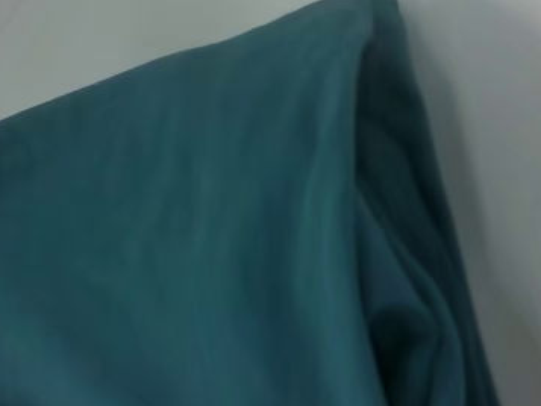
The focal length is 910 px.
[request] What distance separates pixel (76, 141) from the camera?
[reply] 37.0 centimetres
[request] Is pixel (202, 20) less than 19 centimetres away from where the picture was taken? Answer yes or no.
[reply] No
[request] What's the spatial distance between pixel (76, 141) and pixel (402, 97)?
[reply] 14.1 centimetres
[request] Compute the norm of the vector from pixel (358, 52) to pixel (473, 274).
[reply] 7.9 centimetres
